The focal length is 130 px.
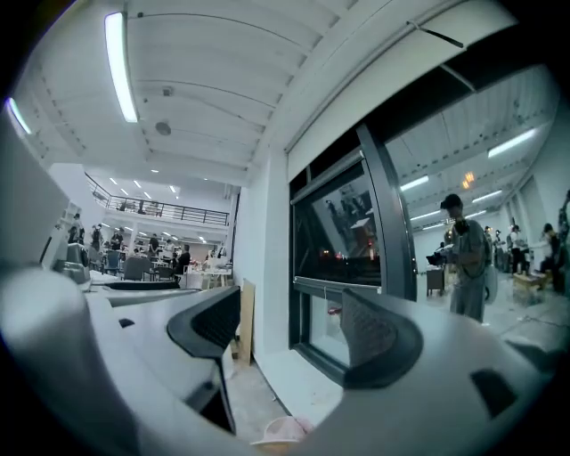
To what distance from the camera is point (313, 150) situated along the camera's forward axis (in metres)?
1.04

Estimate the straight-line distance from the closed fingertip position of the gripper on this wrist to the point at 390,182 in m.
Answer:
0.72

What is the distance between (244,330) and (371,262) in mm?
1726

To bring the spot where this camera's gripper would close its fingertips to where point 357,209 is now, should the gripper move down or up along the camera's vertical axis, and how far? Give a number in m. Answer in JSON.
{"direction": "up", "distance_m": 0.141}

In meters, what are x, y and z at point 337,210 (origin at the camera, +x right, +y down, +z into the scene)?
(0.312, -0.097, 0.878)

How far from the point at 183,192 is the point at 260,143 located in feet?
20.98

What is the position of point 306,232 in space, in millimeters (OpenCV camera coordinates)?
(138, 70, 1159)

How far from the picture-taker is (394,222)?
0.49m

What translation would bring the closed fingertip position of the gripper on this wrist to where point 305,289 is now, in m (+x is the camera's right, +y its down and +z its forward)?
(0.120, 0.473, 0.913)

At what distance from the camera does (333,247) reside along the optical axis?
871mm

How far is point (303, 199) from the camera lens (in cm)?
124.4

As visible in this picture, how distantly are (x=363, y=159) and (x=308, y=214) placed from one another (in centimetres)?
62.2

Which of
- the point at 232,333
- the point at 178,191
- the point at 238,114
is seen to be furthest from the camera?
the point at 178,191

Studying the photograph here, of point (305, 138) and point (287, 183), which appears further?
point (287, 183)

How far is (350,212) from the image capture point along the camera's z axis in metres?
0.78

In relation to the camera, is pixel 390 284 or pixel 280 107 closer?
pixel 390 284

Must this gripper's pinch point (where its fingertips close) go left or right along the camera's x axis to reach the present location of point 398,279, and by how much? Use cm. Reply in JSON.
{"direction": "right", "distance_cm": 44.7}

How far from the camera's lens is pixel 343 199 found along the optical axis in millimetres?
835

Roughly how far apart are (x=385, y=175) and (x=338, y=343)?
152.9 cm

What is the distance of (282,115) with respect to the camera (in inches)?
43.79

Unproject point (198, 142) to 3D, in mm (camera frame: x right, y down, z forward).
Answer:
(-1364, -1220, 1554)

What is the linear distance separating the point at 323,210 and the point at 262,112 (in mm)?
1366

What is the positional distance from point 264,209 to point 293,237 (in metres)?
0.39

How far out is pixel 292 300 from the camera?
114.4cm

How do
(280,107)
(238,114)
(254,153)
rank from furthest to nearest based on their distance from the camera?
(254,153) → (238,114) → (280,107)

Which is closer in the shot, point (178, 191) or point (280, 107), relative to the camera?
point (280, 107)

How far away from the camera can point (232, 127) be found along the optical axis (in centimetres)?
143.3
